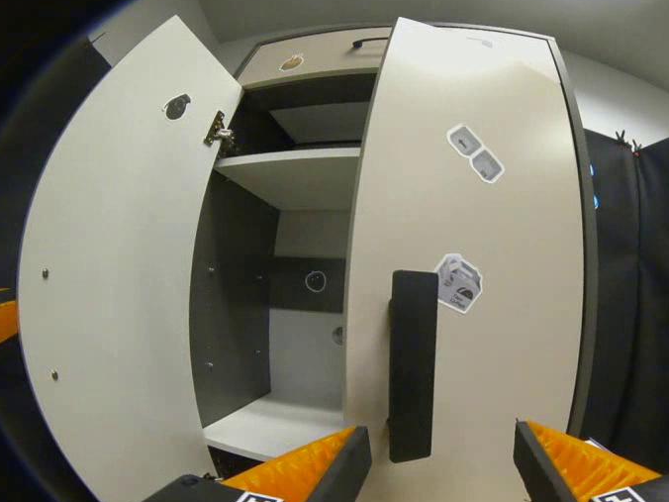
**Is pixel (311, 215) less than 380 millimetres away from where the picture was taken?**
no

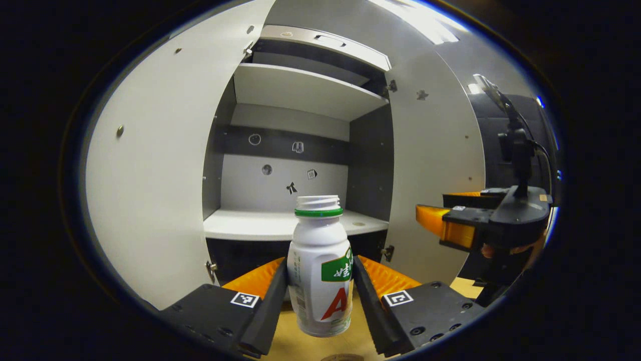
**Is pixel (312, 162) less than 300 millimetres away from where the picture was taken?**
no

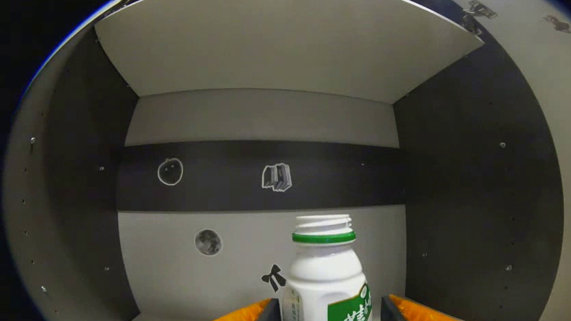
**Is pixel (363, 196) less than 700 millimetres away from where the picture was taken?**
yes

